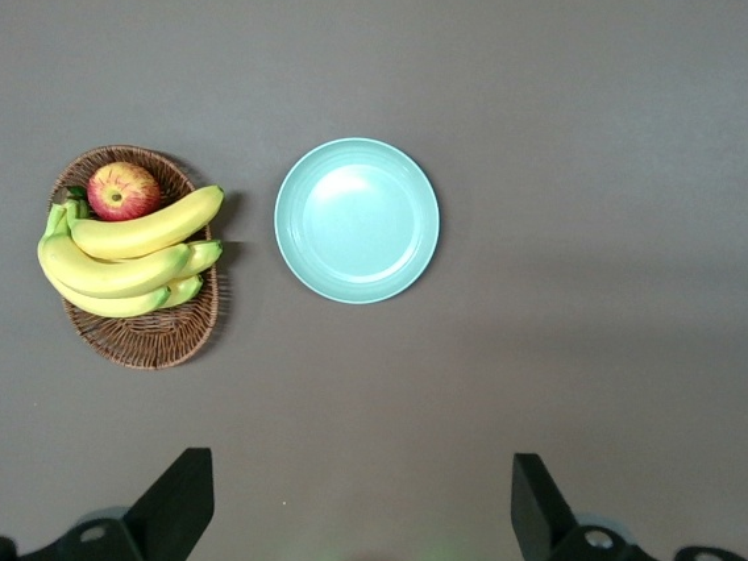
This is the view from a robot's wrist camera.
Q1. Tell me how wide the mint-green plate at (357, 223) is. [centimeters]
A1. 19.8 cm

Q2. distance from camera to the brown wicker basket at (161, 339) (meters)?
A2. Looks like 0.665 m.

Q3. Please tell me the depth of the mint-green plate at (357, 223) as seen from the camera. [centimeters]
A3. It's roughly 63.2 cm from the lens.

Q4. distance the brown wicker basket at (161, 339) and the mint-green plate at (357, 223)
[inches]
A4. They're about 11.8 in apart.

